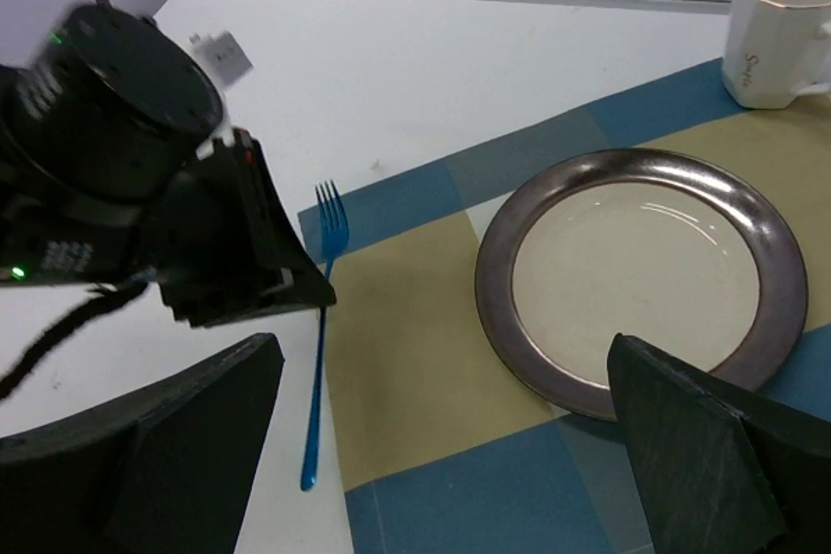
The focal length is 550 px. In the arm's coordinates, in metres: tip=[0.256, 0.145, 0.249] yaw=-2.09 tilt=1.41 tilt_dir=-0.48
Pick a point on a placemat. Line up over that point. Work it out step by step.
Placemat: at (490, 496)
Where the gripper would land: (531, 494)
Gap right in the image ~ -0.027 m
Gap up in the image ~ 0.001 m
Image right, in the arm's axes = (cos(yaw), sin(yaw)) = (cos(-2.09), sin(-2.09)) = (-0.496, -0.868)
Image up, in the arm's axes = (-sin(yaw), cos(yaw)) = (0.868, -0.496)
Move = gap right * image right + gap up * image up = -0.027 * (-0.496, -0.868) + 0.001 * (0.868, -0.496) = (0.014, 0.023) m
Target = tip + move = (0.256, 0.145) + (0.014, 0.023) = (0.270, 0.168) m
Distance to move = sqrt(0.014**2 + 0.023**2) = 0.027 m
Lined up already (within 0.02 m)? 0.027 >= 0.02, so no
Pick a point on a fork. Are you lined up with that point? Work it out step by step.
Fork: at (336, 228)
Where the gripper would land: (531, 494)
Gap right in the image ~ -0.156 m
Gap up in the image ~ 0.231 m
Image right, in the arm's axes = (cos(yaw), sin(yaw)) = (cos(-2.09), sin(-2.09)) = (-0.496, -0.868)
Image up, in the arm's axes = (-sin(yaw), cos(yaw)) = (0.868, -0.496)
Move = gap right * image right + gap up * image up = -0.156 * (-0.496, -0.868) + 0.231 * (0.868, -0.496) = (0.278, 0.021) m
Target = tip + move = (0.256, 0.145) + (0.278, 0.021) = (0.534, 0.166) m
Distance to move = sqrt(0.278**2 + 0.021**2) = 0.279 m
Lined up (within 0.02 m)? 0.279 >= 0.02, so no
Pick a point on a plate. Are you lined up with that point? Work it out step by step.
Plate: at (650, 245)
Where the gripper would land: (531, 494)
Gap right in the image ~ 0.105 m
Gap up in the image ~ 0.173 m
Image right, in the arm's axes = (cos(yaw), sin(yaw)) = (cos(-2.09), sin(-2.09)) = (-0.496, -0.868)
Image up, in the arm's axes = (-sin(yaw), cos(yaw)) = (0.868, -0.496)
Move = gap right * image right + gap up * image up = 0.105 * (-0.496, -0.868) + 0.173 * (0.868, -0.496) = (0.098, -0.177) m
Target = tip + move = (0.256, 0.145) + (0.098, -0.177) = (0.354, -0.032) m
Distance to move = sqrt(0.098**2 + (-0.177)**2) = 0.202 m
Lined up (within 0.02 m)? 0.202 >= 0.02, so no
